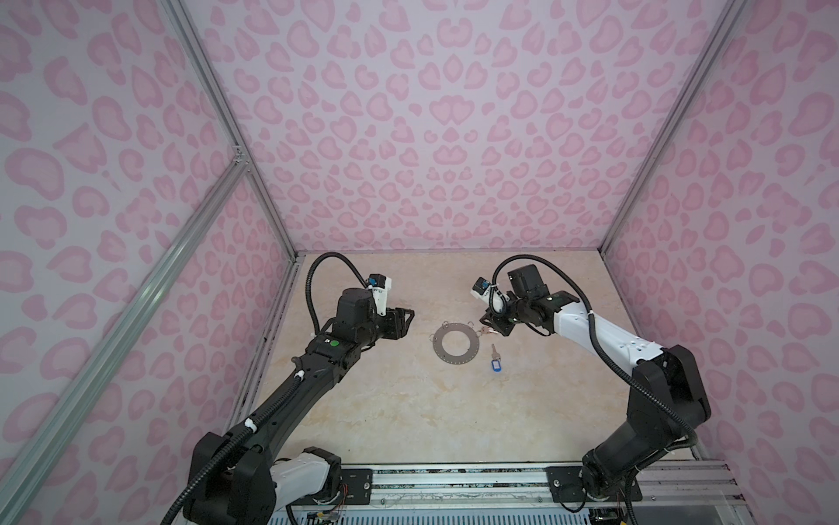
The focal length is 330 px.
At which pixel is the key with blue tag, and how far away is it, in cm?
(496, 366), 92.9 cm
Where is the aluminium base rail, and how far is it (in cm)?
(484, 495), 73.7 cm
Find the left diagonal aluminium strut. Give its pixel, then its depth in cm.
(237, 166), 90.1 cm
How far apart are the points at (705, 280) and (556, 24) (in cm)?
71.7
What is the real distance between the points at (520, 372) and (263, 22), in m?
1.07
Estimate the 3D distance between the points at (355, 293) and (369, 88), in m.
0.56
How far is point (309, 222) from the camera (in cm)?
115.8
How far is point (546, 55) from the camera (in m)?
0.79
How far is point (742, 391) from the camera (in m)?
0.74
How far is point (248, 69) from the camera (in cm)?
79.8
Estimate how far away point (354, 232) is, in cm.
119.6
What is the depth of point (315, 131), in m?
0.92
